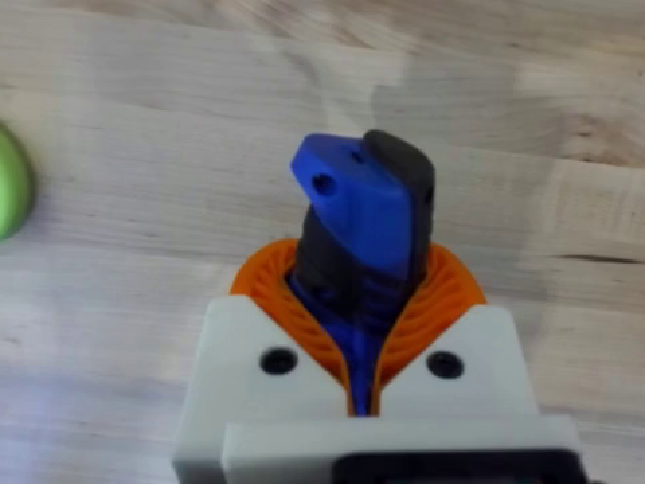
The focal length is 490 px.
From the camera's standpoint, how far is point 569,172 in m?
0.29

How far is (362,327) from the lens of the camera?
15.9 centimetres

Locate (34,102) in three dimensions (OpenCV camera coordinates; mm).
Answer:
(-168, -82, 294)

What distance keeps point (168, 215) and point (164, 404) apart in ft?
0.45

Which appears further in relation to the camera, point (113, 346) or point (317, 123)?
point (113, 346)

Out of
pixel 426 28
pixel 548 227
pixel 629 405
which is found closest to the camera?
pixel 426 28

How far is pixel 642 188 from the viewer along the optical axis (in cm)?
28.9

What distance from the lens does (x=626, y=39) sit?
10.45 inches

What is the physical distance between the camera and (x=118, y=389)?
35.1 centimetres

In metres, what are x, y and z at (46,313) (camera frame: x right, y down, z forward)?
(-0.183, 0.048, 0.336)

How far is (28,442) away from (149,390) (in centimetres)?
10.3

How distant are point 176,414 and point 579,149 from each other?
0.32 m

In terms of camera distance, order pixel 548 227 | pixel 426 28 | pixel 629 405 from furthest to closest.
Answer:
pixel 629 405
pixel 548 227
pixel 426 28

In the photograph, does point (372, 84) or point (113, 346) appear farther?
point (113, 346)

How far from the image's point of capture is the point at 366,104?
0.28m

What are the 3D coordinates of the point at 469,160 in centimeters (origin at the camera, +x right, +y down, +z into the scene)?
(8.8, -4.9, 29.0)

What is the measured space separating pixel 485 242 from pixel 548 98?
0.09m

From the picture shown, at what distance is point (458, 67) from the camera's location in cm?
27.5

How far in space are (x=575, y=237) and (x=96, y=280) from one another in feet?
1.01

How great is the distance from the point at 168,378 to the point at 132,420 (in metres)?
0.04

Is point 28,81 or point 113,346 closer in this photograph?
point 28,81

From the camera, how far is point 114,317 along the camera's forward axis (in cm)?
33.4

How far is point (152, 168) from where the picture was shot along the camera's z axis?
0.30 m
